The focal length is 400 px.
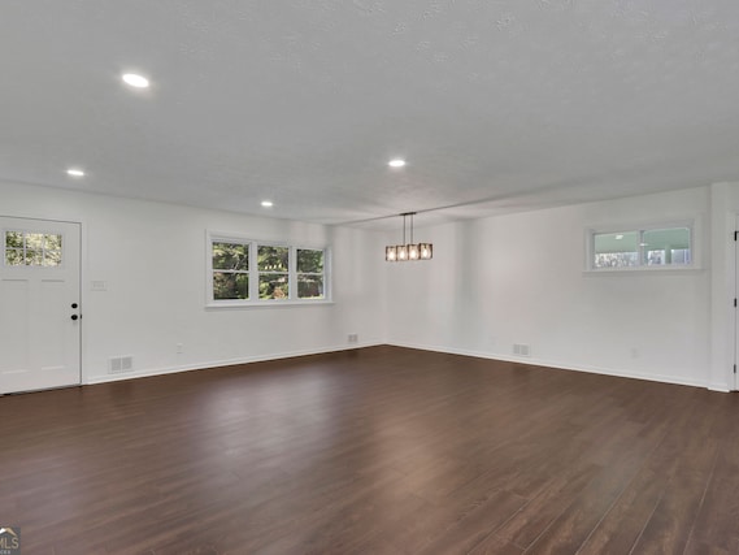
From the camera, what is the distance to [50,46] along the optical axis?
201 cm

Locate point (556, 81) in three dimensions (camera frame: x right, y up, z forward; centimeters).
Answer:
(115, 121, 250)

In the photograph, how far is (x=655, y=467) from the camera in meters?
2.97

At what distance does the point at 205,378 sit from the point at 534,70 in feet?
17.4

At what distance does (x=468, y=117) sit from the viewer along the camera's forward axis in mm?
3009

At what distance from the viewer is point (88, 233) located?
5.19 meters

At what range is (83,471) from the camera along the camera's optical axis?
2.74m

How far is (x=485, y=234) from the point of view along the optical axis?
7.43m

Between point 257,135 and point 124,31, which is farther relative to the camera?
point 257,135

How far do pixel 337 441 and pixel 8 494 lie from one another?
87.3 inches

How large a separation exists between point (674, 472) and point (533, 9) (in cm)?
313

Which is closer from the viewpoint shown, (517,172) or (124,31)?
(124,31)

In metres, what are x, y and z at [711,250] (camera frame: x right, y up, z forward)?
(4.31, 0.34, 5.21)

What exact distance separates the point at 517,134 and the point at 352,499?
3.02 metres

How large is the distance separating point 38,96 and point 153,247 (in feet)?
11.3

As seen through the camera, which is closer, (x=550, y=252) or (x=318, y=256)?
(x=550, y=252)

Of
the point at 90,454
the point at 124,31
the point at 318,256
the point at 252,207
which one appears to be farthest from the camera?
the point at 318,256

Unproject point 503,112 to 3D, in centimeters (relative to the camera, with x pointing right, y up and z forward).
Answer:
(97, 120, 293)

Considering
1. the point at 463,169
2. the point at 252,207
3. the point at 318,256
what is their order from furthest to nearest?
the point at 318,256
the point at 252,207
the point at 463,169

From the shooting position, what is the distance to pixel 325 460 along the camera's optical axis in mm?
2990

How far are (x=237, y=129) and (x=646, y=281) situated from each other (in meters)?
5.69

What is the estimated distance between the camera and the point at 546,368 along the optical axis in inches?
253

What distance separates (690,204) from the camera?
5398 millimetres
